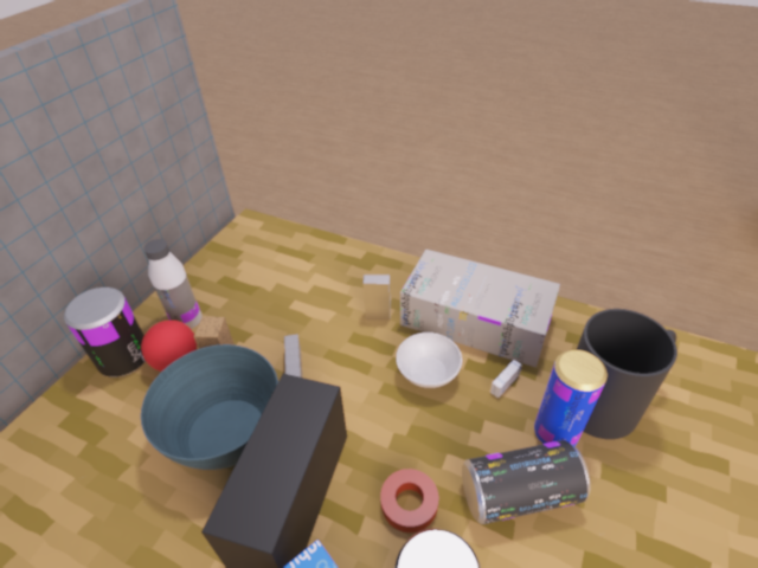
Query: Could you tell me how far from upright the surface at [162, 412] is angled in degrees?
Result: 20°
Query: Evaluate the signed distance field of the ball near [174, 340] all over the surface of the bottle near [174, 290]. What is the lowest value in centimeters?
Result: 2.4 cm
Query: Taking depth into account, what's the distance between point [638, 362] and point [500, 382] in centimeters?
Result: 17.0 cm
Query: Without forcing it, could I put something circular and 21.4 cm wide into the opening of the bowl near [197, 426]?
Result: no
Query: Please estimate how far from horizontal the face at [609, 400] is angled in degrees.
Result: 90°
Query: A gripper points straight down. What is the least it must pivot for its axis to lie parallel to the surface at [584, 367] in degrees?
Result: 90°
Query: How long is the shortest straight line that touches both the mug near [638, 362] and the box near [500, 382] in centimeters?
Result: 5.6 cm
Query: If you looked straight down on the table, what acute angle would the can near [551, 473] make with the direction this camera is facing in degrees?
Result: 81°
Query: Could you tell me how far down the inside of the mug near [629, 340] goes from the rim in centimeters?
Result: 12.4 cm
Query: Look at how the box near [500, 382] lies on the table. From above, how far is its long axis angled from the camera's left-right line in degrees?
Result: 46°
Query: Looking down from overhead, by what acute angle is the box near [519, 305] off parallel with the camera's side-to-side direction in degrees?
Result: 24°
